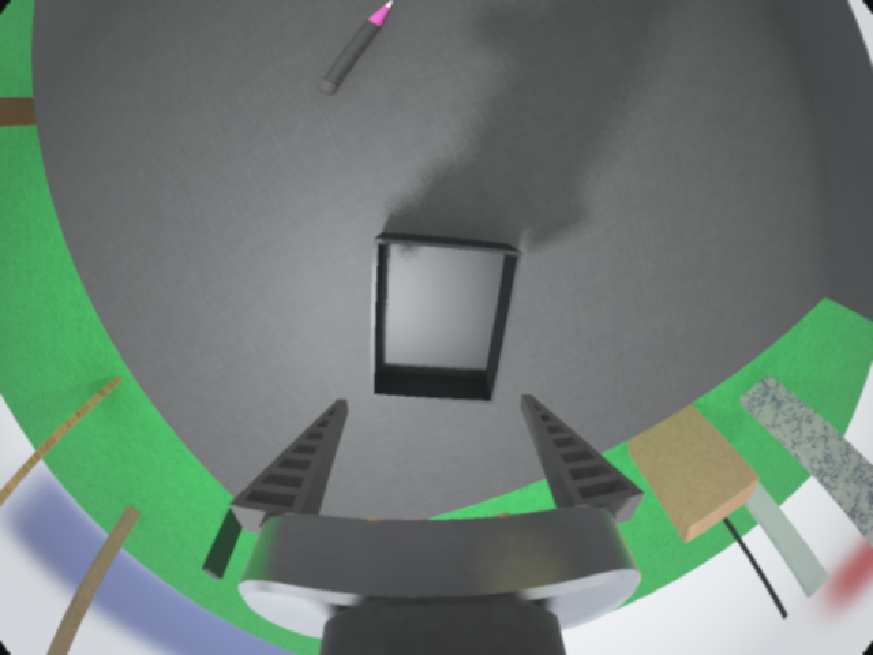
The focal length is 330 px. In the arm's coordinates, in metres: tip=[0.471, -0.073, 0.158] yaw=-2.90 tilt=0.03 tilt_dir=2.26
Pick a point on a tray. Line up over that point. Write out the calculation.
Tray: pixel (439, 317)
Going straight down, the gripper lands at: (429, 304)
Error right in the picture ~ 0.009 m
Error up in the picture ~ -0.013 m
Picture right, in the arm's axes = (cos(yaw), sin(yaw)) = (cos(-2.90), sin(-2.90)) = (-0.971, -0.239)
Picture up, in the arm's axes = (-sin(yaw), cos(yaw)) = (0.239, -0.971)
Move = error right * picture right + error up * picture up = 0.009 * (-0.971, -0.239) + (-0.013) * (0.239, -0.971) = (-0.012, 0.010) m
Goal = tip + move = (0.471, -0.073) + (-0.012, 0.010) = (0.459, -0.063) m
Length of the move = sqrt((-0.012)**2 + 0.010**2) = 0.016 m
Lined up to begin with (within 0.02 m)? 0.016 < 0.02, so yes
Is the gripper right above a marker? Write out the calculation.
Marker: pixel (352, 52)
Going straight down, the gripper lands at: (429, 304)
Error right in the picture ~ -0.057 m
Error up in the picture ~ 0.221 m
Picture right, in the arm's axes = (cos(yaw), sin(yaw)) = (cos(-2.90), sin(-2.90)) = (-0.971, -0.239)
Picture up, in the arm's axes = (-sin(yaw), cos(yaw)) = (0.239, -0.971)
Move = error right * picture right + error up * picture up = -0.057 * (-0.971, -0.239) + 0.221 * (0.239, -0.971) = (0.108, -0.201) m
Goal = tip + move = (0.471, -0.073) + (0.108, -0.201) = (0.579, -0.274) m
Length of the move = sqrt(0.108**2 + (-0.201)**2) = 0.228 m
Lined up (within 0.02 m)? 0.228 >= 0.02, so no
